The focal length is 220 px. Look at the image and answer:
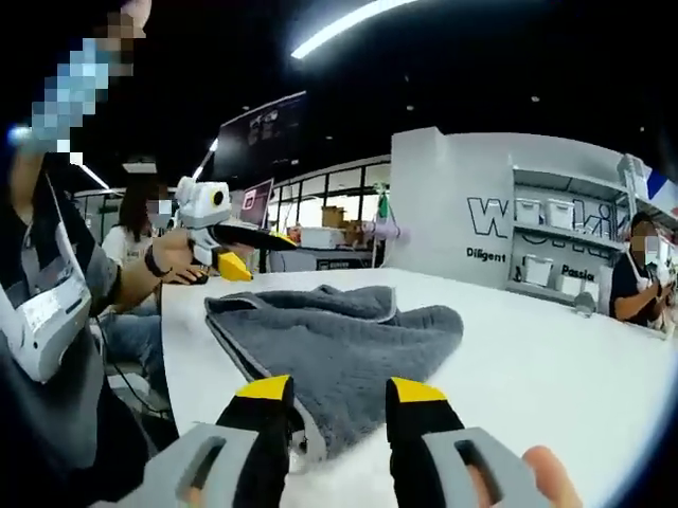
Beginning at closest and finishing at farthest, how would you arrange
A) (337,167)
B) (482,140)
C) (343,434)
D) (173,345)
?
(343,434) < (173,345) < (482,140) < (337,167)

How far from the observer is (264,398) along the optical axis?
8.1cm

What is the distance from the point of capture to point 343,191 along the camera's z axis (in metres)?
4.54

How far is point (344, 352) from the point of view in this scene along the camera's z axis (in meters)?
0.27

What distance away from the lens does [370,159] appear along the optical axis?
3952mm

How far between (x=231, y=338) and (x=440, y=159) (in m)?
3.33

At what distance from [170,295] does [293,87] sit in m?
2.82

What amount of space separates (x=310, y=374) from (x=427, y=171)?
326.6 cm

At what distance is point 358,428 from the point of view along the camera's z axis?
14.6 centimetres

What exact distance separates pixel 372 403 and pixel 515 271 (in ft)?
8.81

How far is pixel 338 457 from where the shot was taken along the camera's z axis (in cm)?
12.2

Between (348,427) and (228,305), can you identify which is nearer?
(348,427)

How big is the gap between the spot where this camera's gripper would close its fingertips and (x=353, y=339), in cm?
18.3

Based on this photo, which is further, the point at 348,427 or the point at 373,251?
the point at 373,251

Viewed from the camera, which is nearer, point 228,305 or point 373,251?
point 228,305

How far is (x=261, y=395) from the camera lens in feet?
0.27

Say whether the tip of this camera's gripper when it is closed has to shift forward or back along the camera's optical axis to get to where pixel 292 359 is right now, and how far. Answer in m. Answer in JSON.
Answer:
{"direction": "forward", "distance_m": 0.111}

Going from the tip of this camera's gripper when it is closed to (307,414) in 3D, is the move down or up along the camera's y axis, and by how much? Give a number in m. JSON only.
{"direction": "down", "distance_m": 0.047}

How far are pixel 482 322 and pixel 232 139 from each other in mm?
1262

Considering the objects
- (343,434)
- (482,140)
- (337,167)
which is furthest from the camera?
(337,167)

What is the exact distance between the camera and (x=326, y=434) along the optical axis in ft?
0.41

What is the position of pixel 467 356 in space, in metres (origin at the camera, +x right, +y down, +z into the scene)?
(0.194, 0.128, 0.285)

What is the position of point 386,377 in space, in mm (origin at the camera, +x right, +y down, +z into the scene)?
(50, 115, 222)

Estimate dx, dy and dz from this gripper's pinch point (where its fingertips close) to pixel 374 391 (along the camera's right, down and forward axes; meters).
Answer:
(0.023, 0.063, 0.072)

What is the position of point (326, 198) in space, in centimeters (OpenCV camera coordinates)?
(-30.7, -168.6, 486.3)

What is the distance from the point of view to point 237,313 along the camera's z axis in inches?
13.26

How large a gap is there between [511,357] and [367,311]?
10.36 inches
